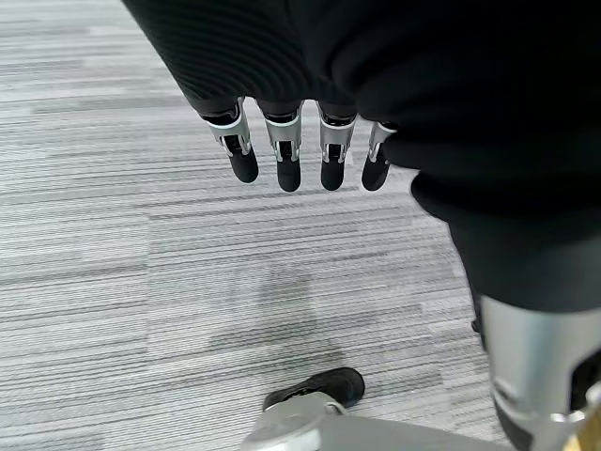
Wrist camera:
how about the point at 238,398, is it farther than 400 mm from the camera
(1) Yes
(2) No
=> 1
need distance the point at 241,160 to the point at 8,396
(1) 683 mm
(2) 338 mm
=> 1
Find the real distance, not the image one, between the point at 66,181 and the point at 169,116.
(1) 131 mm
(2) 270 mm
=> 2
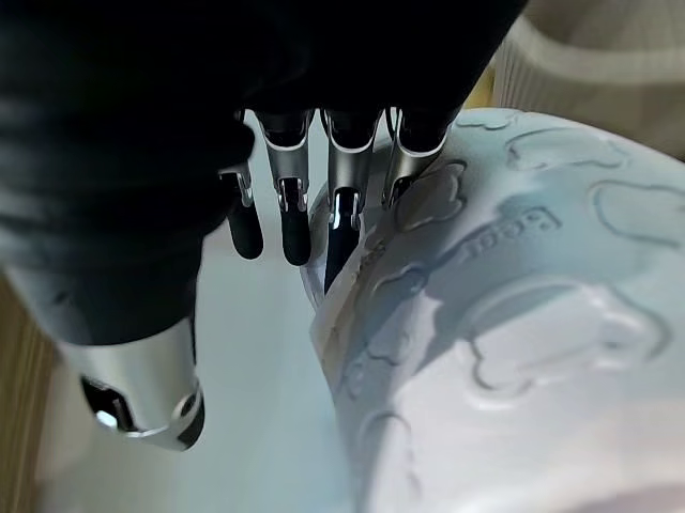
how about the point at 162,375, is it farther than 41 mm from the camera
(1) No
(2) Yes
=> 2
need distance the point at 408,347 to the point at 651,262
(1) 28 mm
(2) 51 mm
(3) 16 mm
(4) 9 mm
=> 2
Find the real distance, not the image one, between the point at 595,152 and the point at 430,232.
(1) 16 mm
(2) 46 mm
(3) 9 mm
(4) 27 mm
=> 2
